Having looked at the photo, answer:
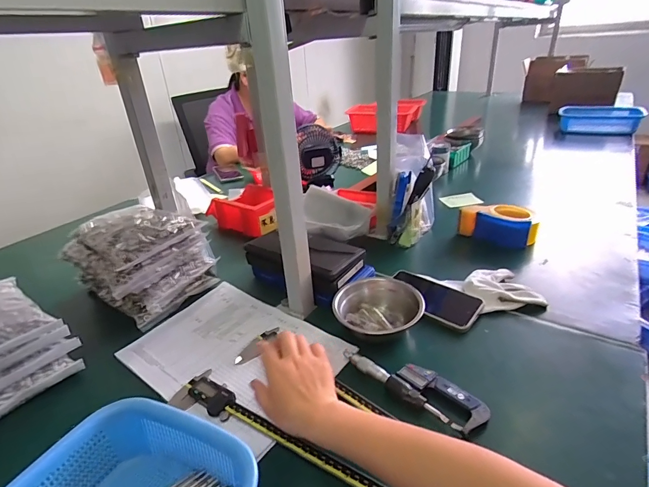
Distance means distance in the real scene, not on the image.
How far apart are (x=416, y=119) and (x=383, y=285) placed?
50.81 inches

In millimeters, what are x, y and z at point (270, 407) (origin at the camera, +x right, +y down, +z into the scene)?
(-61, 185, 433)

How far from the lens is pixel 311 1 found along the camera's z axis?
0.757 m

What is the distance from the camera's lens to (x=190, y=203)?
100.2 cm

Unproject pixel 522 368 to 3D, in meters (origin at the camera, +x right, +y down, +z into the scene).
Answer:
(0.256, 0.161, 0.496)

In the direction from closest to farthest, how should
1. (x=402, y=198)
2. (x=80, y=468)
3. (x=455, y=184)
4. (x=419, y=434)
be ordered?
(x=419, y=434), (x=80, y=468), (x=402, y=198), (x=455, y=184)

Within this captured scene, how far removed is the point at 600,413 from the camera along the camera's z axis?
41.0cm

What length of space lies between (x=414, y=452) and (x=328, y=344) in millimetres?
262

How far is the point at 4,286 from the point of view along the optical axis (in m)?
0.559

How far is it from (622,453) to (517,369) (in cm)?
14.1

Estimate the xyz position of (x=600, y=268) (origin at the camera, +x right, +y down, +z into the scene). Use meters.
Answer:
(0.483, 0.044, 0.672)

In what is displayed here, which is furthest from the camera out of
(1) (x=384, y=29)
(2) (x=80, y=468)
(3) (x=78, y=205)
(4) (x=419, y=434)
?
(3) (x=78, y=205)

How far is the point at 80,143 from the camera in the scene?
1567 mm

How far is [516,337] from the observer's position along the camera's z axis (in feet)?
1.791

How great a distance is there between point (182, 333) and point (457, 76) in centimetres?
264.0

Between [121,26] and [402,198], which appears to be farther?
[402,198]

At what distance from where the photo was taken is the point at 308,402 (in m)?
0.410

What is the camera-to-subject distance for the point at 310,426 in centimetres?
39.7

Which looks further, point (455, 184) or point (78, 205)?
point (78, 205)

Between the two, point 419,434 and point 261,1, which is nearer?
point 419,434

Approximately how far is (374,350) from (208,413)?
0.242 metres

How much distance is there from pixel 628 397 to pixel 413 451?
28.8 centimetres

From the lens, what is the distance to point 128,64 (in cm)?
59.8
